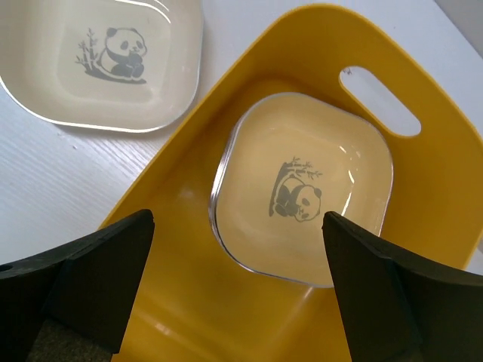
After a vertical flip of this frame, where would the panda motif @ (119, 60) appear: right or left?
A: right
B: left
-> B: left
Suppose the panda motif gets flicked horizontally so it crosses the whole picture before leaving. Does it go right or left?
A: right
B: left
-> A: right
